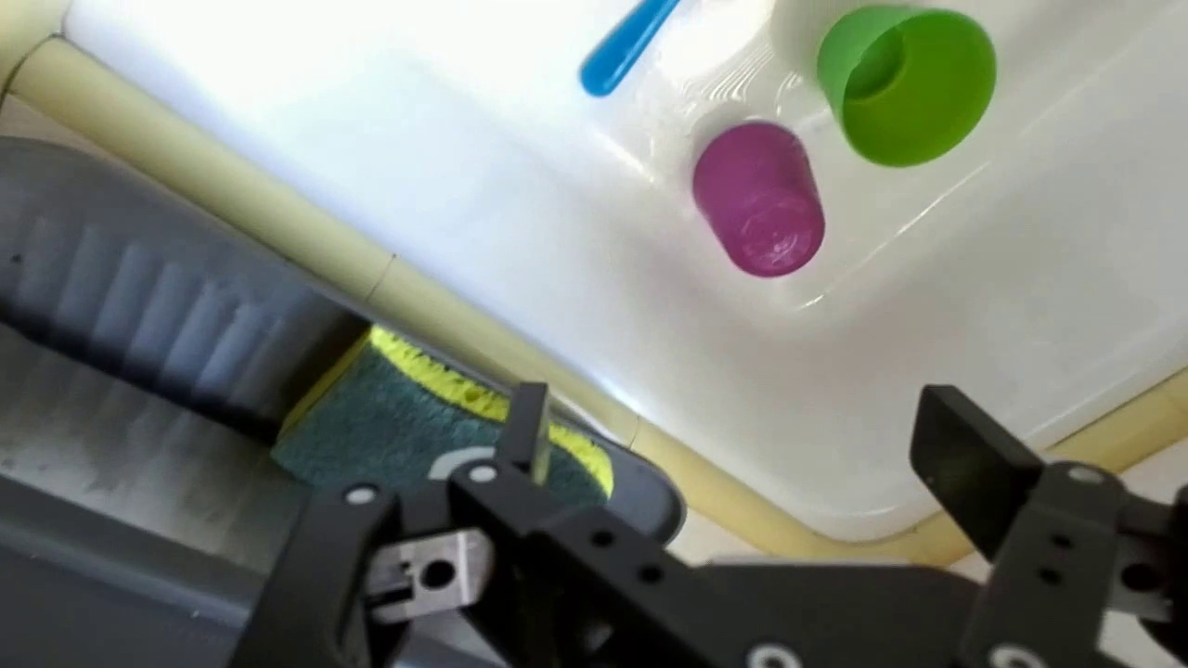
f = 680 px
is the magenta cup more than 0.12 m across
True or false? False.
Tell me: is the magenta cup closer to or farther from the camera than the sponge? farther
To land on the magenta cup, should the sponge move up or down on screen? up
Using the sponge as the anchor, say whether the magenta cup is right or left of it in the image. right
